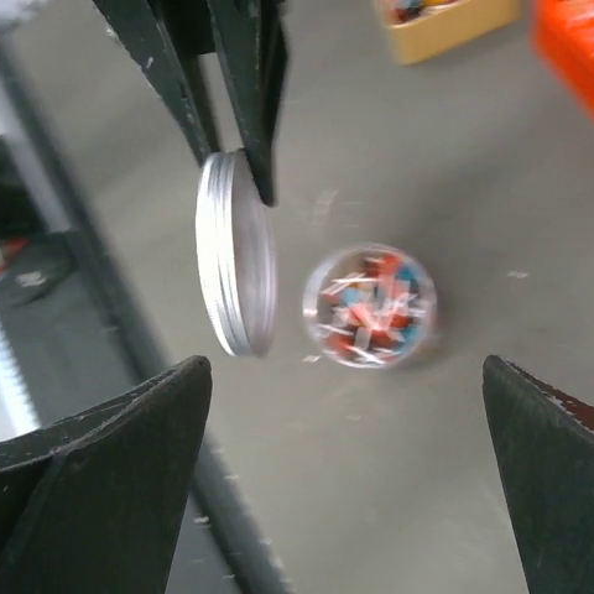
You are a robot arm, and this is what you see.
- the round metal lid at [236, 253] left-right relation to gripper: left
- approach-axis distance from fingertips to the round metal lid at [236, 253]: 0.049 metres
